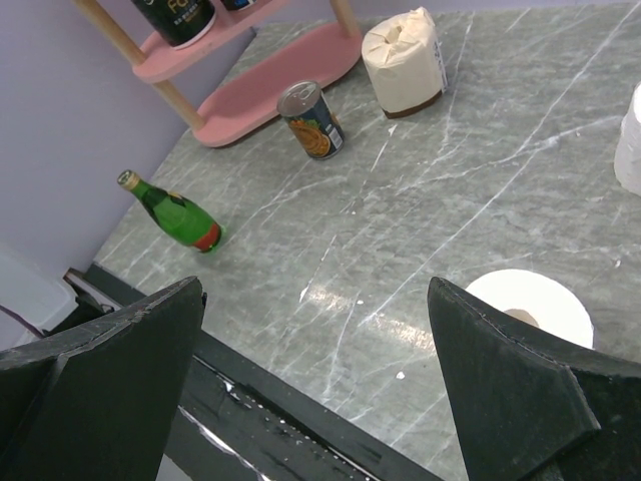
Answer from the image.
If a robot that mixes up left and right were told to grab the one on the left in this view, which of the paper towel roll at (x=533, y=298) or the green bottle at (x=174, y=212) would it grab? the paper towel roll
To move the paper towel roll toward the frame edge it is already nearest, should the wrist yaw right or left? left
